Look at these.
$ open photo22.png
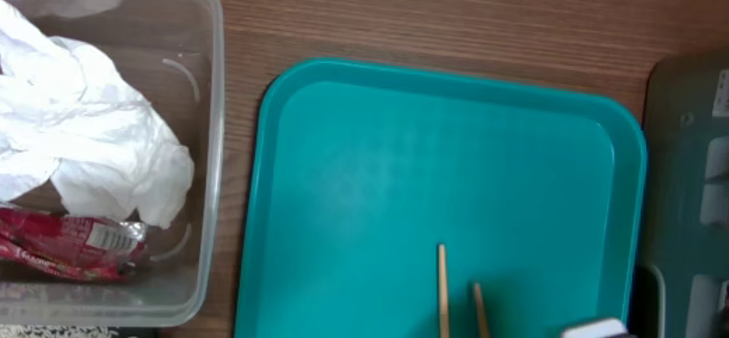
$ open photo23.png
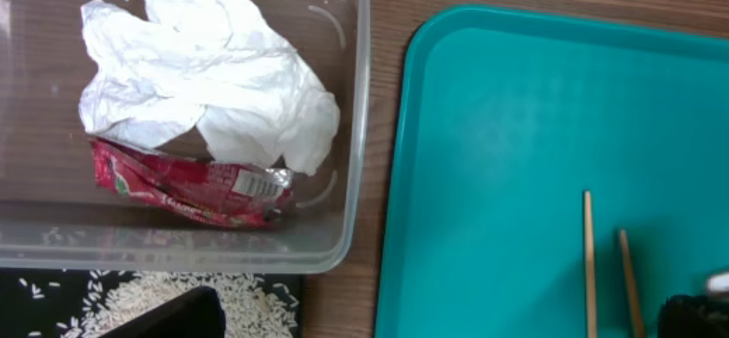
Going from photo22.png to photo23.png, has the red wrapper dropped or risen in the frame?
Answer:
Risen.
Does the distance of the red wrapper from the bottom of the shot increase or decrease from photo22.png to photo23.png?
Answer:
Increase.
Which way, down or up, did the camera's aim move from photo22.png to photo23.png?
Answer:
Down.
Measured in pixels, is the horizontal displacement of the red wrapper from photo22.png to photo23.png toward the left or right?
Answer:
Right.
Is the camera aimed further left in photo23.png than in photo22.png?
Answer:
Yes.
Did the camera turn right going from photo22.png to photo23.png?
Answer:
No.
